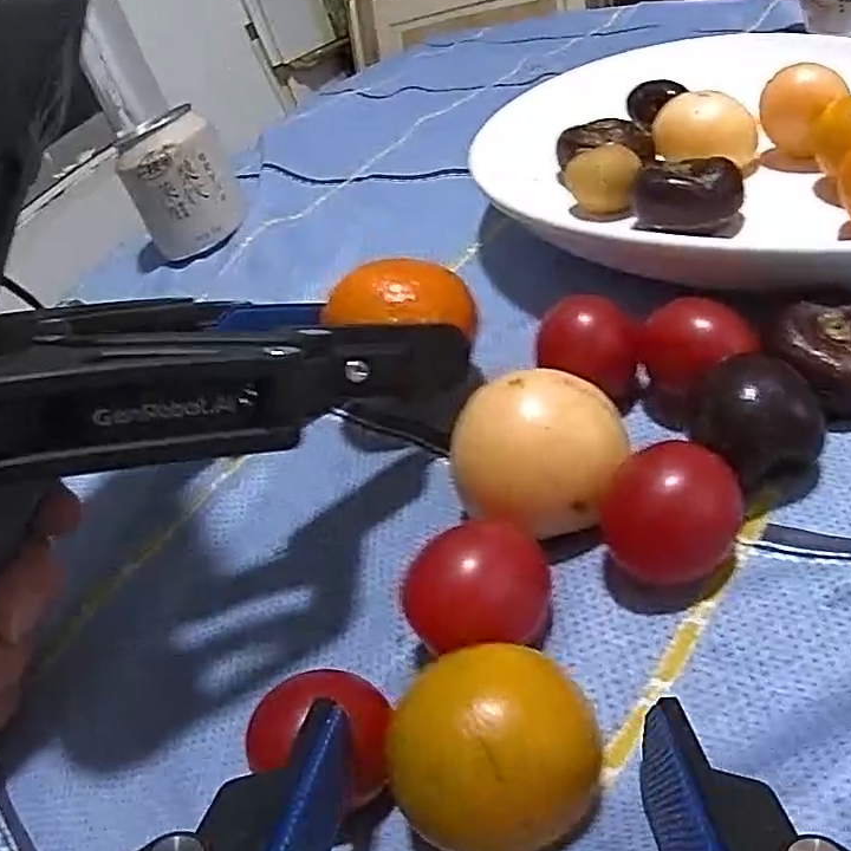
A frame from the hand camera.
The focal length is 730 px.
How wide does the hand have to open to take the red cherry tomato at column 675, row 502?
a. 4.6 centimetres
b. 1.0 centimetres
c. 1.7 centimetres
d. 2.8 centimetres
d.

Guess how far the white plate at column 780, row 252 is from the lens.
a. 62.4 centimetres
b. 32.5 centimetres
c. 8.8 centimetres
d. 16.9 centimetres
d.

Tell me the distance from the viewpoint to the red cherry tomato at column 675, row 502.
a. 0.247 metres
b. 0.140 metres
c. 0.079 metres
b.

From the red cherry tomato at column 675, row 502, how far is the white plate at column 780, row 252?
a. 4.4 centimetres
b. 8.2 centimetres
b.

